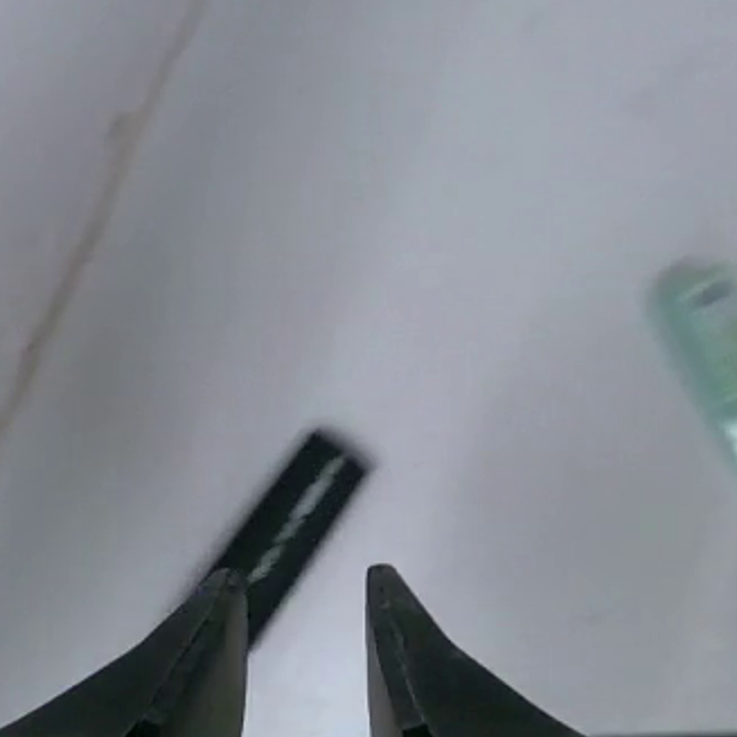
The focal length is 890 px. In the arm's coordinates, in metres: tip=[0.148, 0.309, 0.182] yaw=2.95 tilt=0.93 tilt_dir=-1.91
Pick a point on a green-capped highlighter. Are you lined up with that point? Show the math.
Green-capped highlighter: pixel (706, 316)
Where the gripper would land if it went straight down: (238, 555)
Error right in the picture ≈ 0.163 m
Error up in the picture ≈ 0.080 m
Picture right, in the arm's axes = (cos(yaw), sin(yaw)) = (cos(2.95), sin(2.95)) = (-0.982, 0.190)
Picture up, in the arm's axes = (-sin(yaw), cos(yaw)) = (-0.190, -0.982)
Move = error right × picture right + error up × picture up = 0.163 × (-0.982, 0.190) + 0.080 × (-0.190, -0.982) = (-0.175, -0.048) m
Target = tip + move = (0.148, 0.309) + (-0.175, -0.048) = (-0.027, 0.261) m
Length of the move = √((-0.175)² + (-0.048)²) = 0.181 m
Lined up (within 0.02 m)? 0.181 ≥ 0.02, so no
